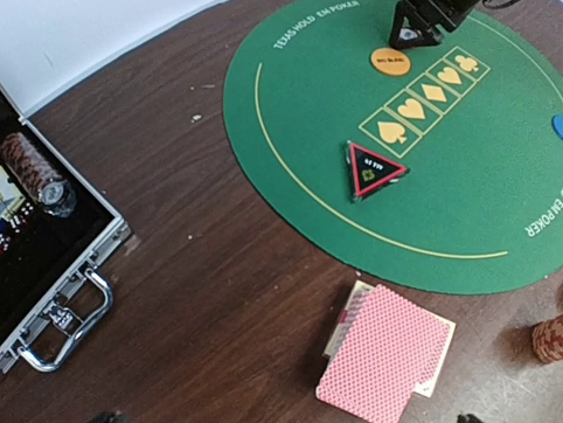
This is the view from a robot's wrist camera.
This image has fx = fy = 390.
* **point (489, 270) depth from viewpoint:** 12.9 inches.
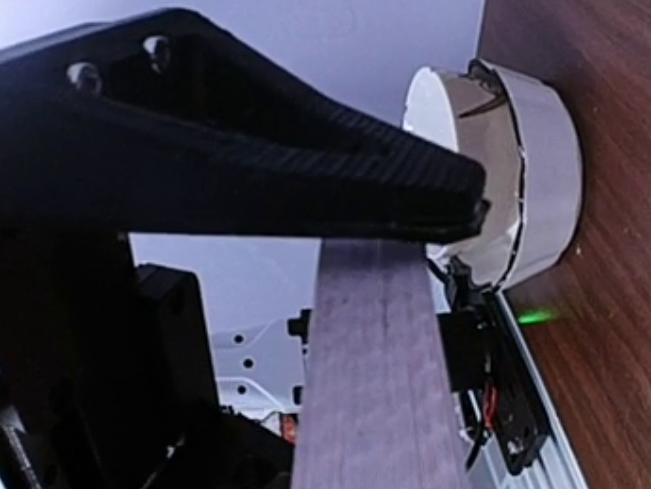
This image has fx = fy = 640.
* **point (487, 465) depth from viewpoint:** 19.5 inches.
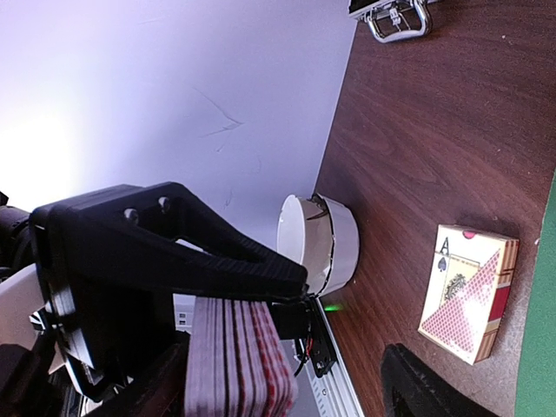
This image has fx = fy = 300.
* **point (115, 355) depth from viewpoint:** 4.2 inches.
